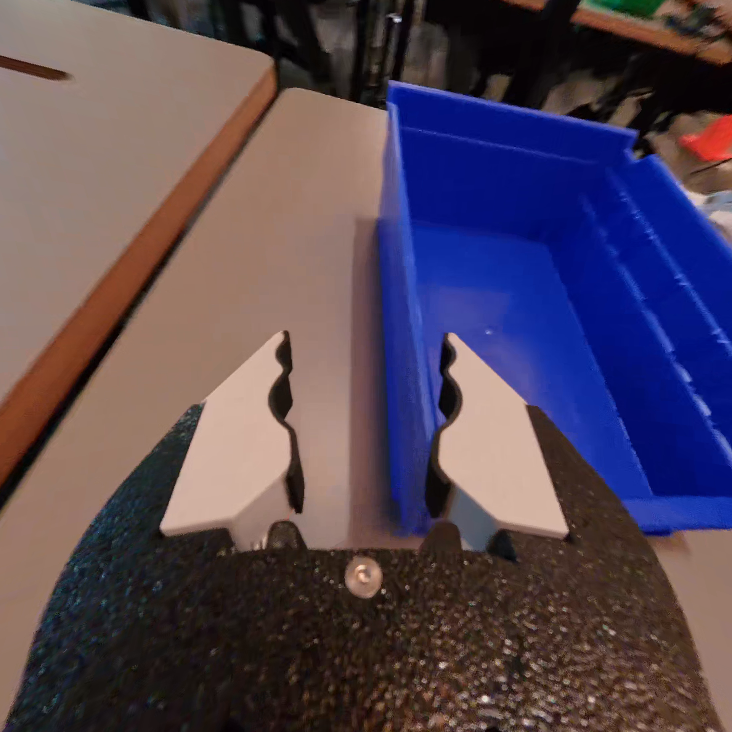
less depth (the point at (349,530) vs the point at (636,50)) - The point at (349,530).
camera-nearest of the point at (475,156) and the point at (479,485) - The point at (479,485).
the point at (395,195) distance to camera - 18.3 cm.
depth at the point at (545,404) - 23.4 cm.
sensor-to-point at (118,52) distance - 33.1 cm.
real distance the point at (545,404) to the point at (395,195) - 18.5 cm.
